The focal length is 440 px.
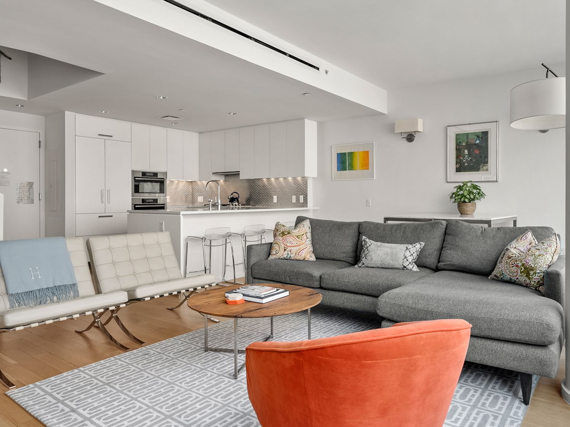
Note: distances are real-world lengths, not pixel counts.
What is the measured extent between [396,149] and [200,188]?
4068 mm

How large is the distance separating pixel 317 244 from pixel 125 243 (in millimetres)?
1898

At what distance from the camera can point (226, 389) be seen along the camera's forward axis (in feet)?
8.71

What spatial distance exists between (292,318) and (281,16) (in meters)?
2.83

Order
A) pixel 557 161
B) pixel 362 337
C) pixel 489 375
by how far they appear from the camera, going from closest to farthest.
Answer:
pixel 362 337, pixel 489 375, pixel 557 161

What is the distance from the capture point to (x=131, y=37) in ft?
12.0

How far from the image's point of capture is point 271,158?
7.61m

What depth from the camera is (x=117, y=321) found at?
3618 millimetres

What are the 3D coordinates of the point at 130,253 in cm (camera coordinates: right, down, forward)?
(-143, 37, 416)

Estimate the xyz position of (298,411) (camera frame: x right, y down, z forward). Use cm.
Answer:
(5, 62, 138)

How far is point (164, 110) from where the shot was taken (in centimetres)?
649

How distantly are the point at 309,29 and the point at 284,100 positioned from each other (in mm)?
1608

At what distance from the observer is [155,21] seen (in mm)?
3390

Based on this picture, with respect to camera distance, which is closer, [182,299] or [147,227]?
[182,299]

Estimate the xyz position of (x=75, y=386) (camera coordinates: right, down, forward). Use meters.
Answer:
(-1.27, 1.05, 2.76)

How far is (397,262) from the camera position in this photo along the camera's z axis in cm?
391

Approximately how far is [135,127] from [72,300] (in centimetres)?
485

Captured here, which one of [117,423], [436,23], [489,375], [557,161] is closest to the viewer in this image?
[117,423]

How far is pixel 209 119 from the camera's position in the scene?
7193 mm

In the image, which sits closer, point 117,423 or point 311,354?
point 311,354

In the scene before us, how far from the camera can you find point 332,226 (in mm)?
4643

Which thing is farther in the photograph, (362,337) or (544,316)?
(544,316)

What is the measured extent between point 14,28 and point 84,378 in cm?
273
